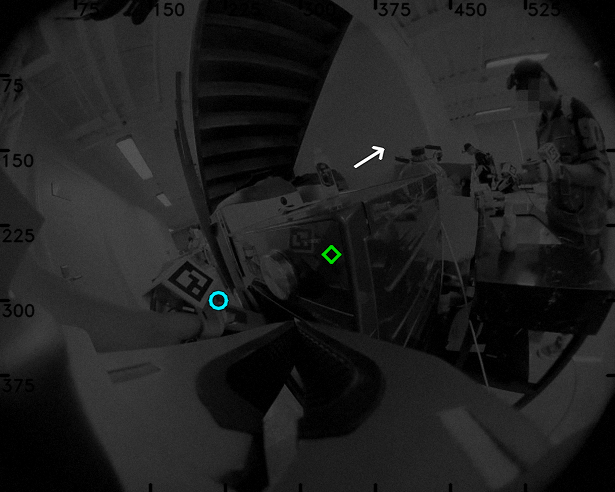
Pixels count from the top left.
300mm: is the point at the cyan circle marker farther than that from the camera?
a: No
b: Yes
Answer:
a
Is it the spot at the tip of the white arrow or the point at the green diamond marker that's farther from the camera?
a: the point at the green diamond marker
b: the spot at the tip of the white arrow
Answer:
b
